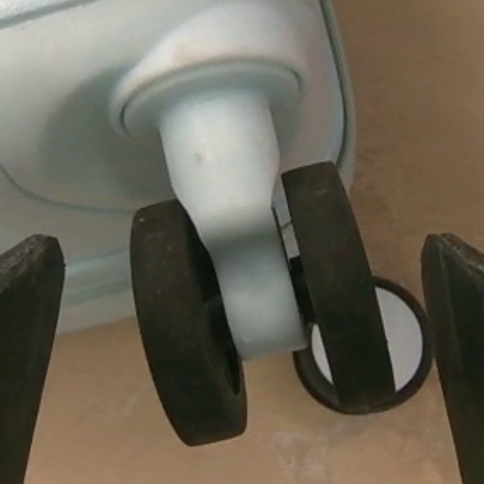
Input: How long is the wheel at pixel 191,322 in reality in mm? Roughly is fine.
Output: 50 mm.
Input: From the camera, how far is the wheel at pixel 191,322 in mm? Roughly is fine.
Output: 144 mm.
